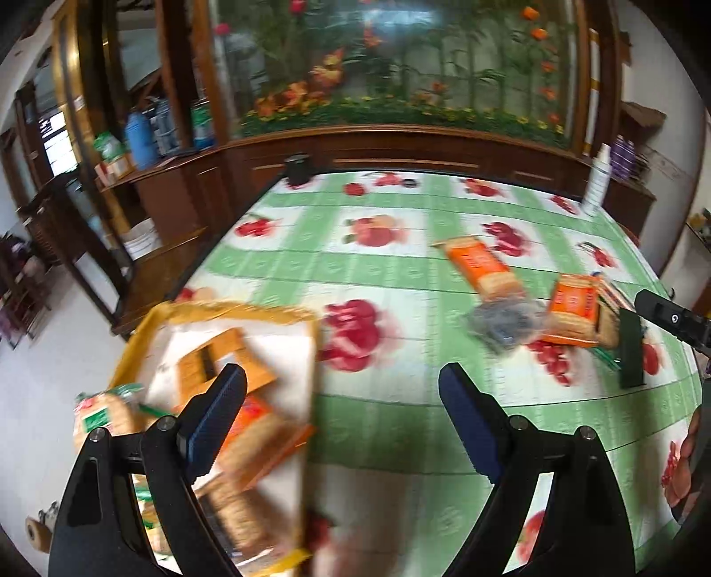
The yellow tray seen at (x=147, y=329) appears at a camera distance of 23.0 centimetres.
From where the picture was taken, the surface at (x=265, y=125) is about 110.8 centimetres away.
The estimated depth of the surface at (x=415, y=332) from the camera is 25.9 centimetres.
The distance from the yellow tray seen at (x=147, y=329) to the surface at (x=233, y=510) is 19.8 centimetres.
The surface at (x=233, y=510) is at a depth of 12.4 centimetres.
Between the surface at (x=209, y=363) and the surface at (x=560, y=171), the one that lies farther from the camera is the surface at (x=560, y=171).
